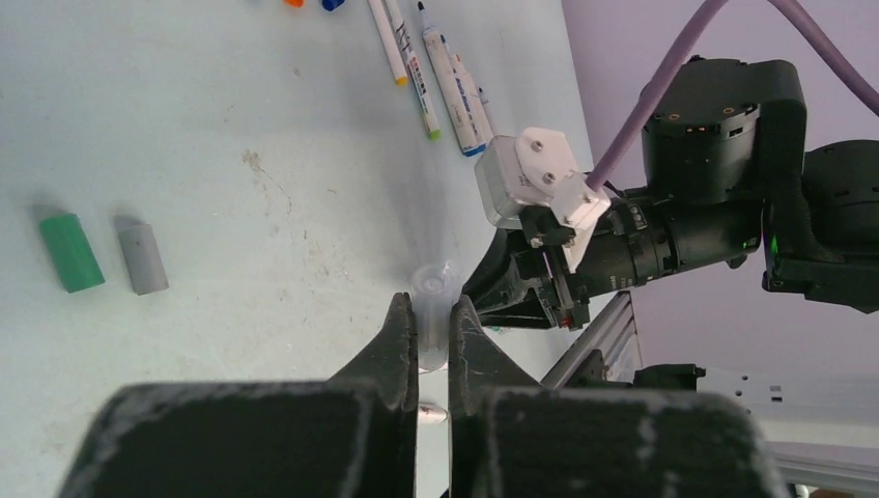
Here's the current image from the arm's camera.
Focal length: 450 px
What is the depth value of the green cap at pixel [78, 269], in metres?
~0.175 metres.
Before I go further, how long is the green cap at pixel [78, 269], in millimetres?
~30 millimetres.
